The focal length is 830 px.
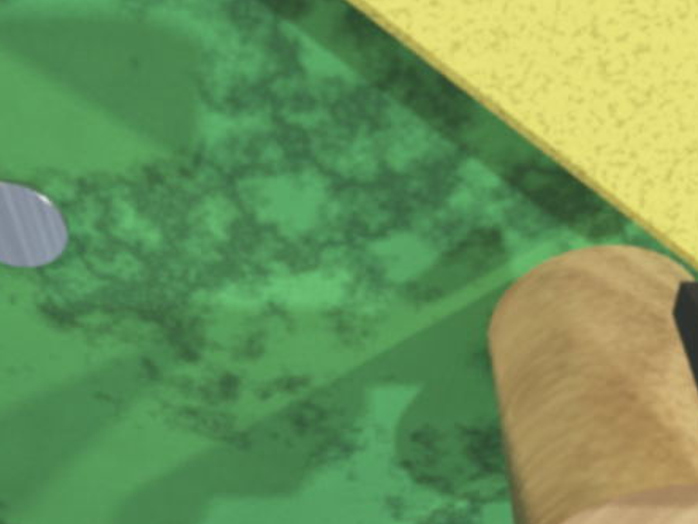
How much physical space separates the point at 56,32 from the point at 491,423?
0.125 meters

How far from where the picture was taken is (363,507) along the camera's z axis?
0.216m

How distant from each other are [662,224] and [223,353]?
0.329 ft

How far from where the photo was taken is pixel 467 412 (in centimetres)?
19.3

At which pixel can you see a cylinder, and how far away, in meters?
(611,440), 0.127 meters

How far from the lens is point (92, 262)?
0.170 m

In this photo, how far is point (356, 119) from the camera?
0.147 meters

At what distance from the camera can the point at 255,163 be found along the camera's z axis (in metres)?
0.154

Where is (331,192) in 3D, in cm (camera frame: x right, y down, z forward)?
(-0.3, -1.3, 15.7)

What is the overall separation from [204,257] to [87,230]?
23 mm

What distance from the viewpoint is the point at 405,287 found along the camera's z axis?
0.171 meters

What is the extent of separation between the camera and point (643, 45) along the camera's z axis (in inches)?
4.09

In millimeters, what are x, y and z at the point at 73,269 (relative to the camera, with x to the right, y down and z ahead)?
(-56, 2, 171)

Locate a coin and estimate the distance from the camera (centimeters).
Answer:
(15, 222), 16.2 centimeters

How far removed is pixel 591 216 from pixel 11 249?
113mm

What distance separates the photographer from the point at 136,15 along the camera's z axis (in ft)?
0.449

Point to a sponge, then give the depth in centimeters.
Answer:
[627,7], 10.1 centimeters
